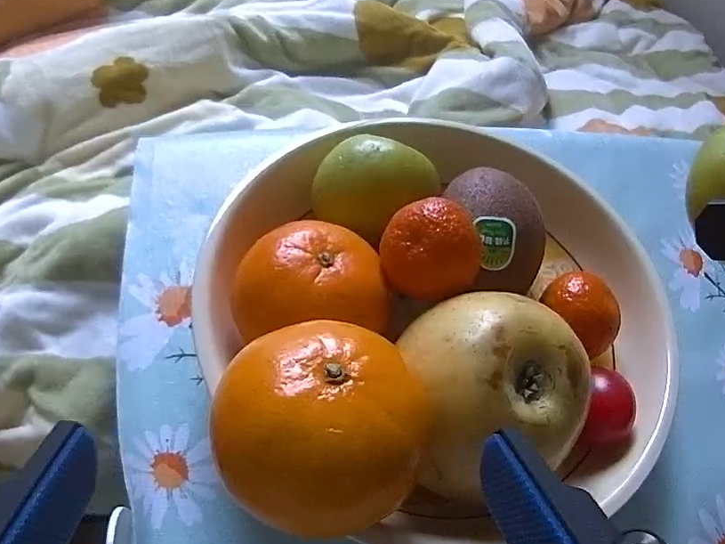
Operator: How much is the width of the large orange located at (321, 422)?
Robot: 5.2 cm.
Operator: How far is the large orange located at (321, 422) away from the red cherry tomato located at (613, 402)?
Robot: 12.4 cm.
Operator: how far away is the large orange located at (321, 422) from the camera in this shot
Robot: 11.9 cm.
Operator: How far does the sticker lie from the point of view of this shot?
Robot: 19.7 cm.
